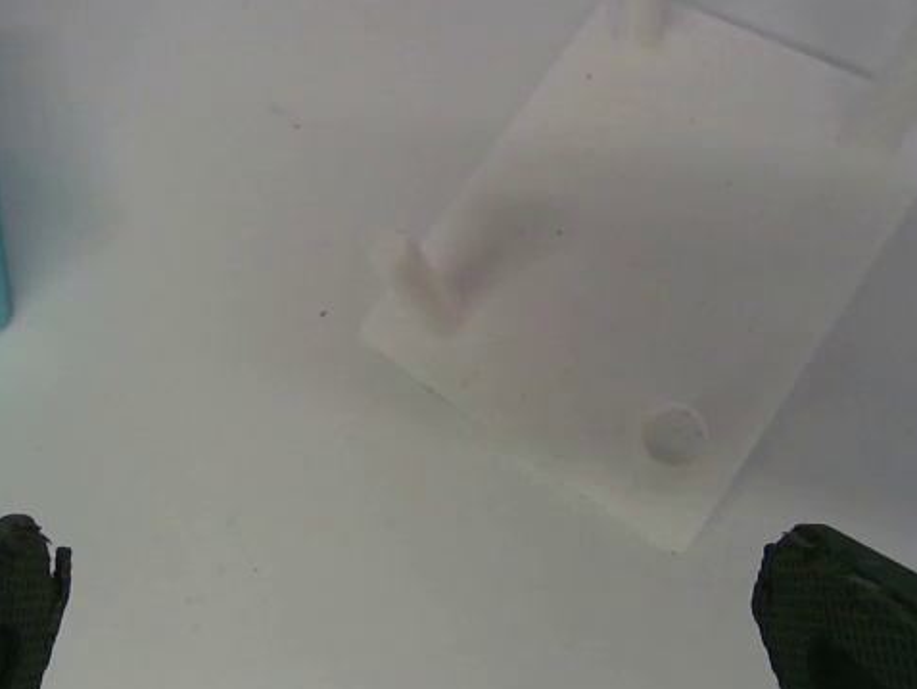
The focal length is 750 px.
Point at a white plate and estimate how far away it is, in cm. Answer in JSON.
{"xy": [683, 223], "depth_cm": 24.6}
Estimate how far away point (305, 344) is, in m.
0.270
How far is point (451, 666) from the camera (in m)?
0.225
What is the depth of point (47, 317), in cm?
30.0
